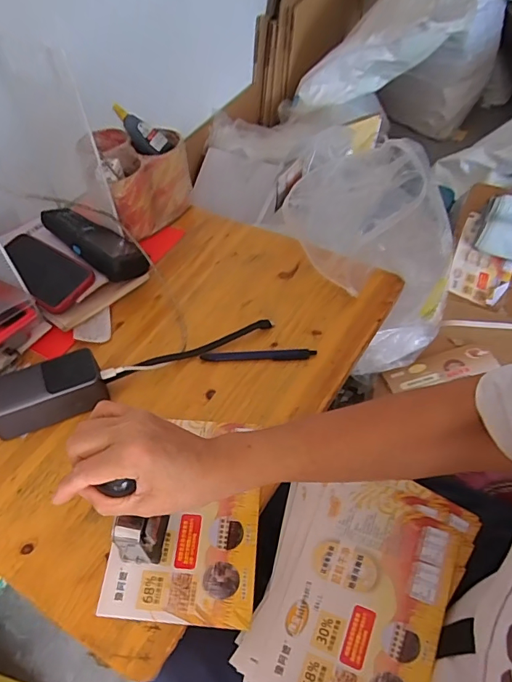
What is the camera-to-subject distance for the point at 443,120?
1860 mm

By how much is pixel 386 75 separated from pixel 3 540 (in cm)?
161.1

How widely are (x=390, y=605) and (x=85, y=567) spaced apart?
0.293 m

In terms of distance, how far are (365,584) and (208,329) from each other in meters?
0.354

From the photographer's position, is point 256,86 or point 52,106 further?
point 256,86

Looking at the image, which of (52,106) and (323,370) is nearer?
(323,370)

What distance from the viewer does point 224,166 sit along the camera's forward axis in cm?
134.0

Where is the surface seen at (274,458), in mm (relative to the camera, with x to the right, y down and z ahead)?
(12, 97, 347)

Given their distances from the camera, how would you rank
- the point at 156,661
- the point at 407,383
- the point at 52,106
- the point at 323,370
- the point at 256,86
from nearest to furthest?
the point at 156,661
the point at 323,370
the point at 52,106
the point at 407,383
the point at 256,86

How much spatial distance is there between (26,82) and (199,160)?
0.803m

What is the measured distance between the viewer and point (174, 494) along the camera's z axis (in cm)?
31.3

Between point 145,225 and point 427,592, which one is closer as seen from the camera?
point 427,592

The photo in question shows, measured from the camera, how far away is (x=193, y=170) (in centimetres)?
139.5

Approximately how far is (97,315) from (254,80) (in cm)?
120.1

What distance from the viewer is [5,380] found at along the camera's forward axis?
476 millimetres

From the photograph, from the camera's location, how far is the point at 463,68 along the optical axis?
172.0 cm

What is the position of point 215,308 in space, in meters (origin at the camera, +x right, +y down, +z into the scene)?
(-0.059, -0.030, 0.627)

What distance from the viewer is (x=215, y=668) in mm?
357

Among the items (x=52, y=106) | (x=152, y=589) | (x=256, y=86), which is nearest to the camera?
(x=152, y=589)

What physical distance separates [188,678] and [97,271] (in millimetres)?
489

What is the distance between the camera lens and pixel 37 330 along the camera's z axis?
576 millimetres

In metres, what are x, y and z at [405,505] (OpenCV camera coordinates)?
(0.154, 0.180, 0.464)

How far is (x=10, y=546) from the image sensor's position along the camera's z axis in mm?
399
